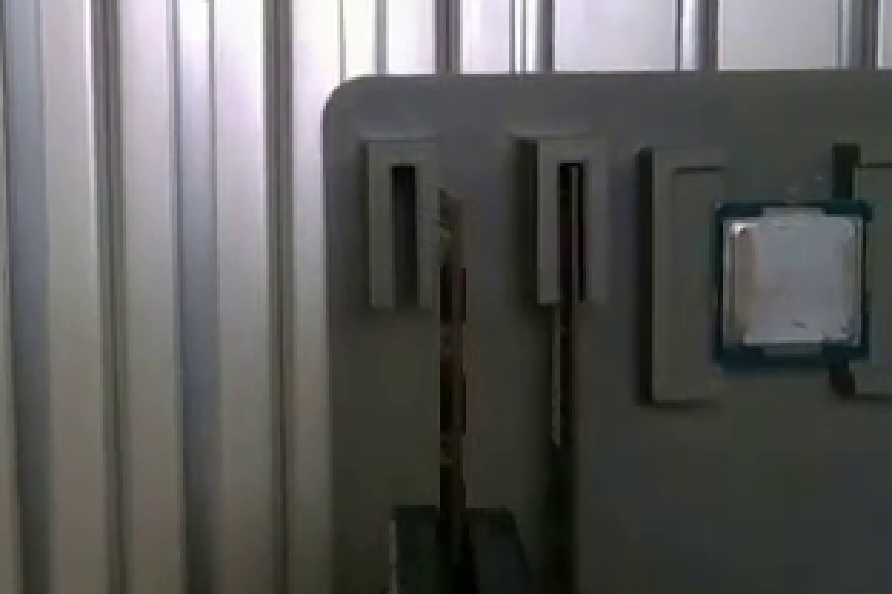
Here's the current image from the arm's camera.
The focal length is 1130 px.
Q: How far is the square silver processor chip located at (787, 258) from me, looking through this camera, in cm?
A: It's 25.1 centimeters away.
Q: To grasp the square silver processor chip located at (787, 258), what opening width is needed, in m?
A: 0.032 meters, roughly.
